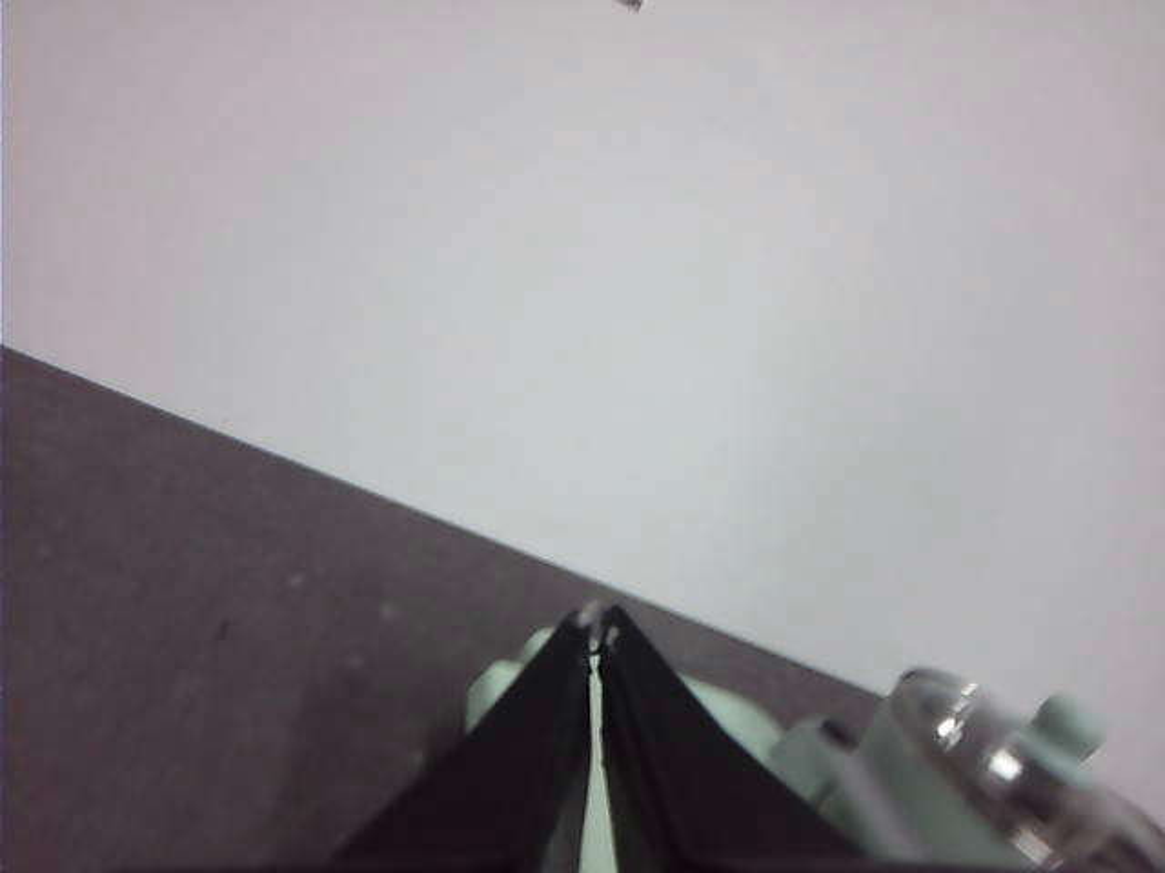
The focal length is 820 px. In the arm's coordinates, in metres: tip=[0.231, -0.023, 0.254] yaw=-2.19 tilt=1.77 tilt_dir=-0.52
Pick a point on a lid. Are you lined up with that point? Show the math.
Lid: pixel (1022, 772)
Spot straight below the gripper: below the image
Offset right in the image ≈ 0.274 m
Offset up in the image ≈ 0.284 m
Image right, in the arm's axes = (cos(yaw), sin(yaw)) = (cos(-2.19), sin(-2.19)) = (-0.580, -0.814)
Image up, in the arm's axes = (-sin(yaw), cos(yaw)) = (0.814, -0.580)
Move = offset right * image right + offset up * image up = 0.274 * (-0.580, -0.814) + 0.284 * (0.814, -0.580) = (0.072, -0.388) m
Goal = tip + move = (0.231, -0.023) + (0.072, -0.388) = (0.303, -0.411) m
Length of the move = sqrt(0.072^2 + (-0.388)^2) = 0.395 m
Lined up (within 0.02 m)? 0.395 >= 0.02, so no
